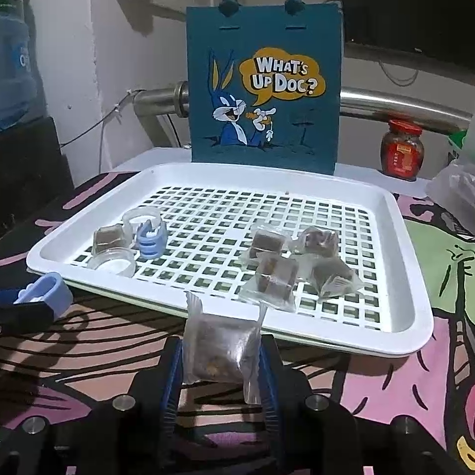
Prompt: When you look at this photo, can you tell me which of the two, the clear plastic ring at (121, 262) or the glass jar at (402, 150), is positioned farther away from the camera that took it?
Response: glass jar

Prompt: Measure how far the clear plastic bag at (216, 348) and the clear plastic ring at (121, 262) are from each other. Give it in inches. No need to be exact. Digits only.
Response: 6

